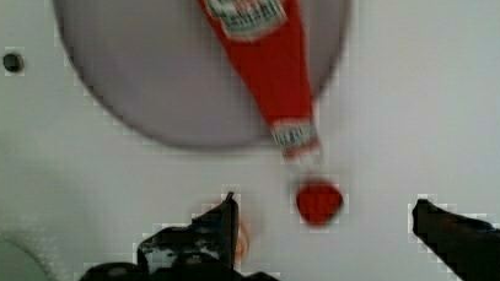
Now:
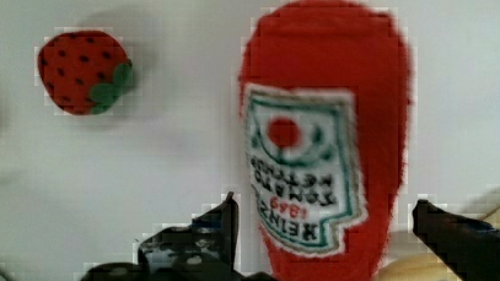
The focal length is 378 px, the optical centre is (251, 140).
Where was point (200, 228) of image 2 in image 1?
on the gripper
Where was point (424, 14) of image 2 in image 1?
out of view
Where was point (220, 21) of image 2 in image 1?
out of view
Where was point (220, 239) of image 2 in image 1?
on the gripper
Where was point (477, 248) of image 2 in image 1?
on the gripper
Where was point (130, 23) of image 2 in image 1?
out of view
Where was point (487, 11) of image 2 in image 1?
out of view
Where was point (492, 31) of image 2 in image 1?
out of view
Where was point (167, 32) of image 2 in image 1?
out of view
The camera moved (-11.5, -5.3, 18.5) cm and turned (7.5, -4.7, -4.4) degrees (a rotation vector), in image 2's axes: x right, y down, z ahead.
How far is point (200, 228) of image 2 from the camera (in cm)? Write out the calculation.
Same point in image 1: it moves with the camera, so can't triangulate
Depth ≈ 12.7 cm
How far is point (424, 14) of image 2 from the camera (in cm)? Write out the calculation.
Same point in image 1: out of view, so can't triangulate
Depth ≈ 19.3 cm
